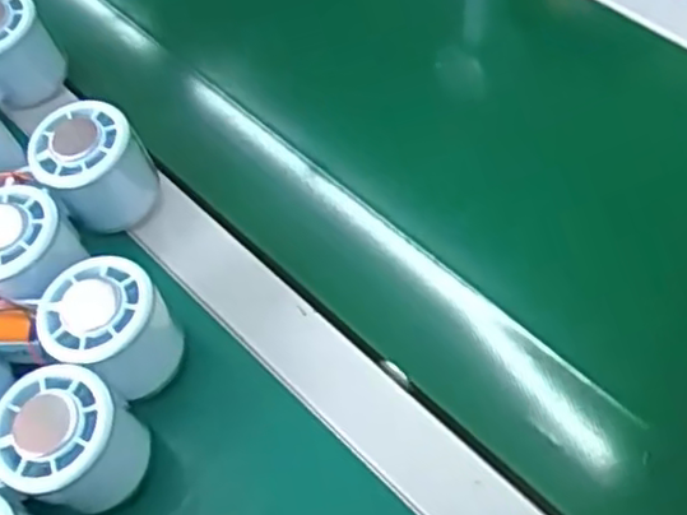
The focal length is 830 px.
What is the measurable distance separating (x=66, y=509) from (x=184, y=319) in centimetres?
11.2

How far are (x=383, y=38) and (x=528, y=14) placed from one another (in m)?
0.78

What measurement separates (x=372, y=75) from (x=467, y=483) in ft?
3.70

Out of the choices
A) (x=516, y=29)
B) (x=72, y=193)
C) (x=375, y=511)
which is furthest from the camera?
(x=516, y=29)

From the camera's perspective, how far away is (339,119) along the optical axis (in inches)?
59.55

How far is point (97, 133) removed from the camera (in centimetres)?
46.2

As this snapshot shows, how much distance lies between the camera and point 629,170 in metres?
0.86

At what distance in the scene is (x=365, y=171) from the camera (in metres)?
1.52

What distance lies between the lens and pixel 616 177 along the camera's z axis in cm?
88.0

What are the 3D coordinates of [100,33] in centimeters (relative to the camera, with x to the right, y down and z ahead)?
(-45.4, -41.8, 153.9)

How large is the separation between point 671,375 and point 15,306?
75.4 cm

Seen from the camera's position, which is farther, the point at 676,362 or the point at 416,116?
the point at 416,116

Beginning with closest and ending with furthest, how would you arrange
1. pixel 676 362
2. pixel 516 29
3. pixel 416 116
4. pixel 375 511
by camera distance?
pixel 375 511, pixel 516 29, pixel 676 362, pixel 416 116

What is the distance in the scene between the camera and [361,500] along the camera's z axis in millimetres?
406

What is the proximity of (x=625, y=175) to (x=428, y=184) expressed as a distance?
0.65 metres

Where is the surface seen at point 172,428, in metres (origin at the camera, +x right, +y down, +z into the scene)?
(-0.089, 0.089, 0.437)

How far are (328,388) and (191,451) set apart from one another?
77 millimetres

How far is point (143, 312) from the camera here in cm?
40.6

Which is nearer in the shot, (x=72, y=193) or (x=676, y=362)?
(x=72, y=193)

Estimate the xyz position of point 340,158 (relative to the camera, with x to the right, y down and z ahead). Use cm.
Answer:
(-0.5, -18.5, 154.4)

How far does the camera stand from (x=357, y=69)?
4.728 feet

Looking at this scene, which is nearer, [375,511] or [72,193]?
[375,511]

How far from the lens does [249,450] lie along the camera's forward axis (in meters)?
0.43
